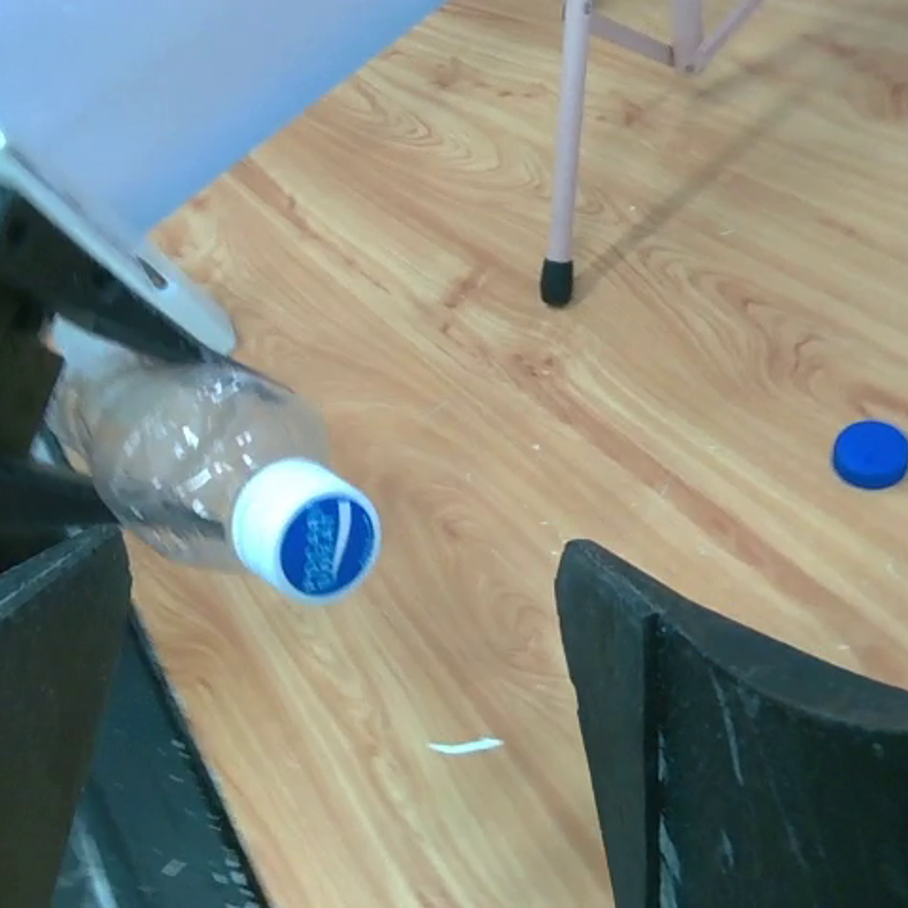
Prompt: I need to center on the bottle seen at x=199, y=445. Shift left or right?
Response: Left

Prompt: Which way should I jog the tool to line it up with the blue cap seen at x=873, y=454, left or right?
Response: Right

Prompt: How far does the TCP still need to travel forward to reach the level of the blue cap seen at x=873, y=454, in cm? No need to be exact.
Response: 14 cm

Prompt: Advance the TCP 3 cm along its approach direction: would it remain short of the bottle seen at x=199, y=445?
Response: Yep

